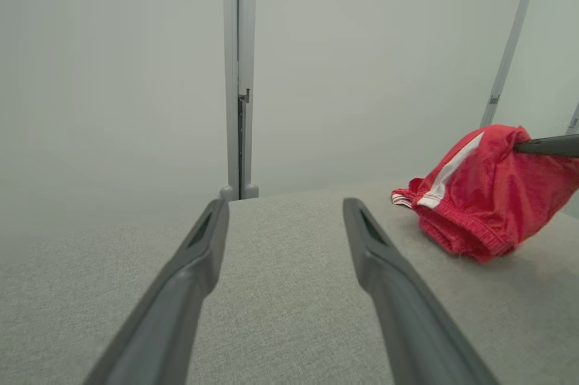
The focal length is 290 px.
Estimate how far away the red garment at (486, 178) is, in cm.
33.2
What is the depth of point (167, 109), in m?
0.67
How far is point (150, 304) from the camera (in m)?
0.06
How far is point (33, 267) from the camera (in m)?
0.30
